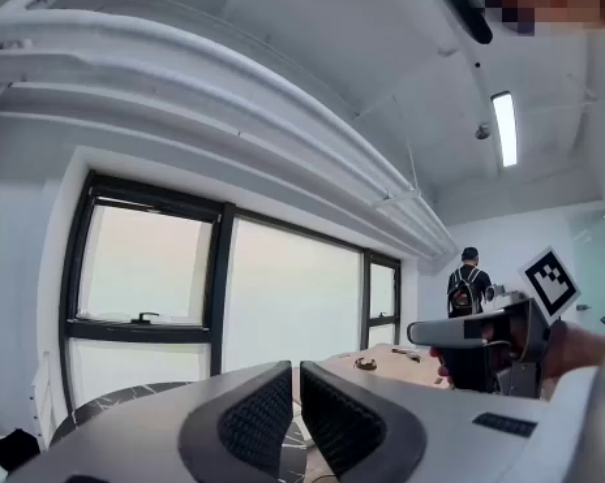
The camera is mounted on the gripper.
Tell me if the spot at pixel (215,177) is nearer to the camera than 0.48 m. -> No.
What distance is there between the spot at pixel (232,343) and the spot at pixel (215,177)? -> Approximately 1.07 m.
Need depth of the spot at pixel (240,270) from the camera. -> Approximately 1.36 m.
